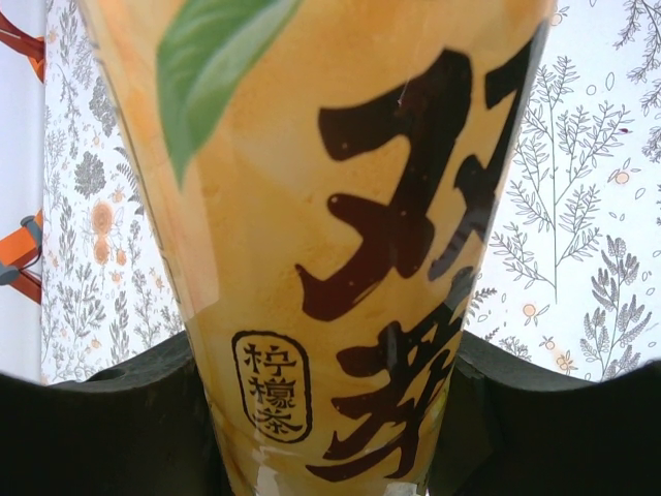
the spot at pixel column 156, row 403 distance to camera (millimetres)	68
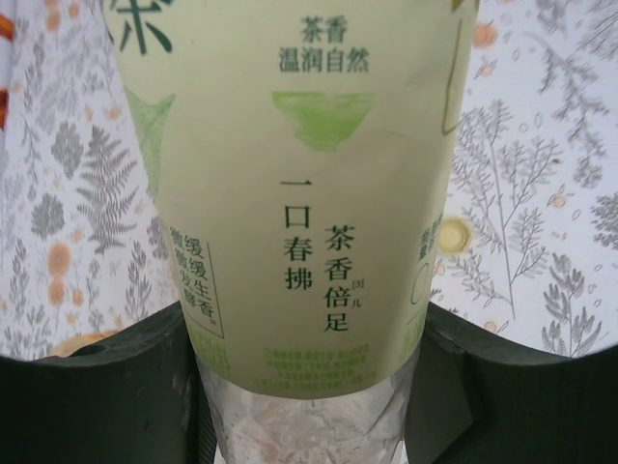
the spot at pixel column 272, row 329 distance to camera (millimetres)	66
